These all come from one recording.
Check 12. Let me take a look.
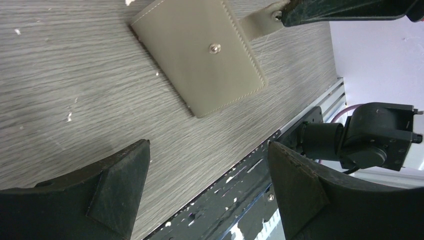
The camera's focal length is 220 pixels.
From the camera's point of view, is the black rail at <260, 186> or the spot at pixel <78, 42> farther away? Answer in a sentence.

The black rail at <260, 186> is further.

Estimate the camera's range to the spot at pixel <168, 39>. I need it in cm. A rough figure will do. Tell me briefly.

Approximately 18 cm.

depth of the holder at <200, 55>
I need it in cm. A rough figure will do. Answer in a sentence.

It's about 18 cm away.

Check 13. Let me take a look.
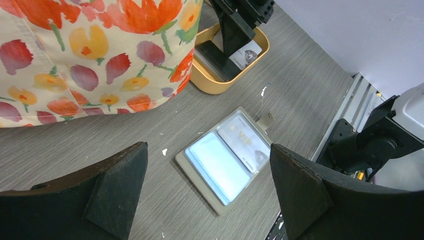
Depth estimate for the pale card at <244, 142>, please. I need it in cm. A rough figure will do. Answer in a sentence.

The depth is 35 cm.

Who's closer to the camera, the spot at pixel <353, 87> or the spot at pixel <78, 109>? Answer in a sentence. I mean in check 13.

The spot at pixel <78, 109> is closer.

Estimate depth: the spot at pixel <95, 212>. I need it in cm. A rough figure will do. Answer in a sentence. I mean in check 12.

That's 8 cm.

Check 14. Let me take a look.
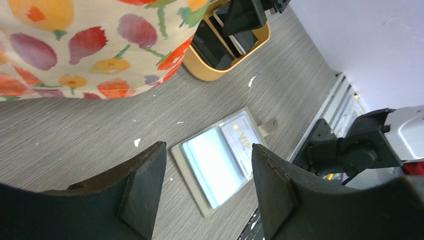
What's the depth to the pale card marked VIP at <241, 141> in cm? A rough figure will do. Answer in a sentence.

It's about 33 cm away.

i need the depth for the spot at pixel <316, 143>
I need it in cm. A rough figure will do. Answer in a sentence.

I'd estimate 41 cm.

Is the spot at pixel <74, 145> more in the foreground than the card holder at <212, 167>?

Yes.

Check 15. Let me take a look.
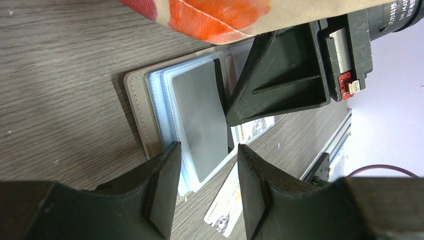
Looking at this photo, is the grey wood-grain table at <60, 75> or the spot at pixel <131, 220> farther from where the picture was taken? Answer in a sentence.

My answer is the grey wood-grain table at <60, 75>.

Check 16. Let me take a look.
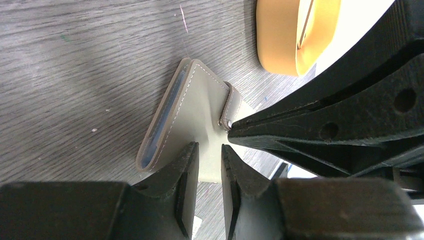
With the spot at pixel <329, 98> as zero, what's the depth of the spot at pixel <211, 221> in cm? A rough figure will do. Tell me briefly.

Around 13 cm, I think.

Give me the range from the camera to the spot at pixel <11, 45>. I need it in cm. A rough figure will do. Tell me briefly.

Depth: 8 cm.

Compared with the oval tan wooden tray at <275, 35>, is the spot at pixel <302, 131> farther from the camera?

No.

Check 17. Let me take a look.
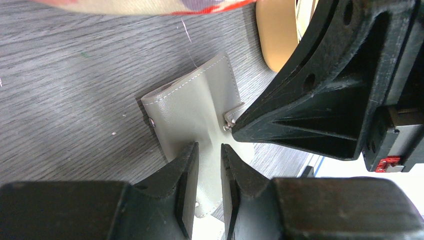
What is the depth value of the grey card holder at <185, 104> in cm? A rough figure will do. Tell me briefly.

14 cm from the camera.

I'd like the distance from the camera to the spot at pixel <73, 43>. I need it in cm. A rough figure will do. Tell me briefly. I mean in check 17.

Looks like 10 cm.

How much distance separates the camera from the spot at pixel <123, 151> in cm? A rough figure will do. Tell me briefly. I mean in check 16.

Depth: 12 cm.

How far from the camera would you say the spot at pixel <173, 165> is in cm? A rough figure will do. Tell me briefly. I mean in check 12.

About 20 cm from the camera.

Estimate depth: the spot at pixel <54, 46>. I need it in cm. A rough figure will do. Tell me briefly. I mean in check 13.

14 cm or so.

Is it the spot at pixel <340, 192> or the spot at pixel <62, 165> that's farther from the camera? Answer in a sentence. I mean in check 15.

The more distant is the spot at pixel <62, 165>.

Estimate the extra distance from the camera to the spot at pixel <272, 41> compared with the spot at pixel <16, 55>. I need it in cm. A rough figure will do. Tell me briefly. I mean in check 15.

Approximately 4 cm.

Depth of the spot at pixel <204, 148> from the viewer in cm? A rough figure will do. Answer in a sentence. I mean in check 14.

I'd estimate 29 cm.

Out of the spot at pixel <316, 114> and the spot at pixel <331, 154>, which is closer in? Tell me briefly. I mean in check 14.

Closer: the spot at pixel <331, 154>

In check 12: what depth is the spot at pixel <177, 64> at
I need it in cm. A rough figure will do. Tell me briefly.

19 cm.

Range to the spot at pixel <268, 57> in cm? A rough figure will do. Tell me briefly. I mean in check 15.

Somewhere near 15 cm.

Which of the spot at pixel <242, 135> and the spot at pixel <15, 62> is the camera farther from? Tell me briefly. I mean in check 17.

The spot at pixel <242, 135>, by depth.

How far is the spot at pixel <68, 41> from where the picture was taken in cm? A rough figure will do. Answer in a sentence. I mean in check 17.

Its depth is about 10 cm.

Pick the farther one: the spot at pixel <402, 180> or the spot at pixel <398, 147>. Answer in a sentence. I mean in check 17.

The spot at pixel <402, 180> is deeper.

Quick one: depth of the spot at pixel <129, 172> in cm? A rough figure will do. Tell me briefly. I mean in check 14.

9 cm.

